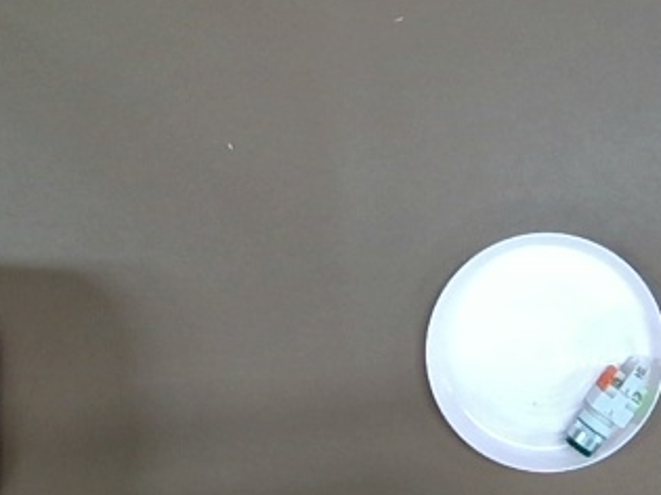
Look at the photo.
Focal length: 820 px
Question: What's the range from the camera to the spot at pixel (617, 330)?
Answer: 60.4 cm.

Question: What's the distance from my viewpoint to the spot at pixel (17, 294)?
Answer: 70.1 cm.

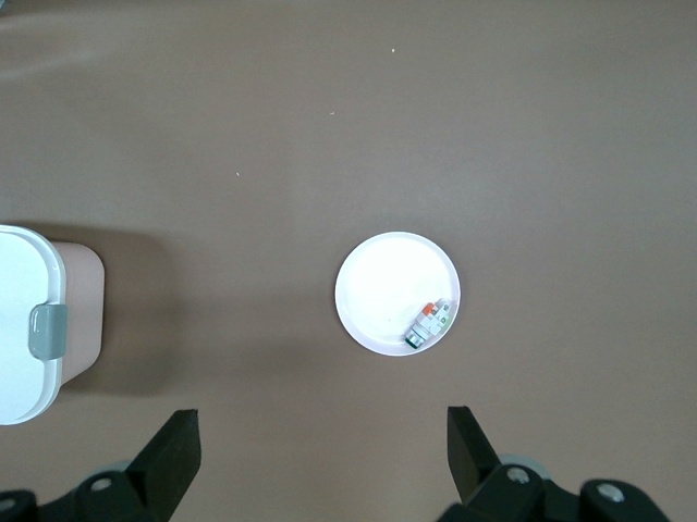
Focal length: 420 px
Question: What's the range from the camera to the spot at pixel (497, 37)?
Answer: 61.8 cm.

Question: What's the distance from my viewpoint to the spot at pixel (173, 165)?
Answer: 63.1 cm.

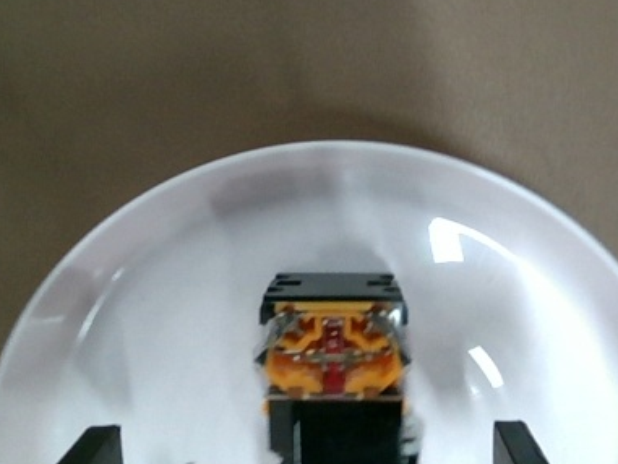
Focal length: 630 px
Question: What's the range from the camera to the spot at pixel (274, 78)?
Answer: 16.4 cm.

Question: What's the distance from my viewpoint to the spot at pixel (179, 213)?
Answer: 16.0 cm.

